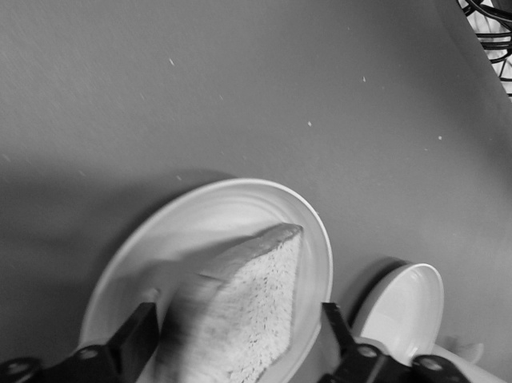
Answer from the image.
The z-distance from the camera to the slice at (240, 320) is 0.18 metres.
